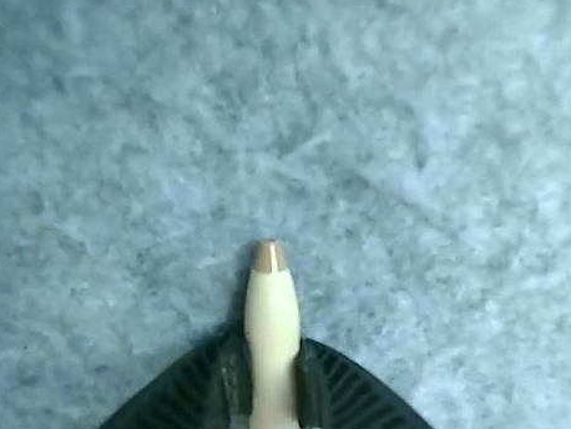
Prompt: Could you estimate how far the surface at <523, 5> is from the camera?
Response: 0.101 metres

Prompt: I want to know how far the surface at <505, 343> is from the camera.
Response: 0.120 metres

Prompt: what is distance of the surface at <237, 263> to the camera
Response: 0.113 metres

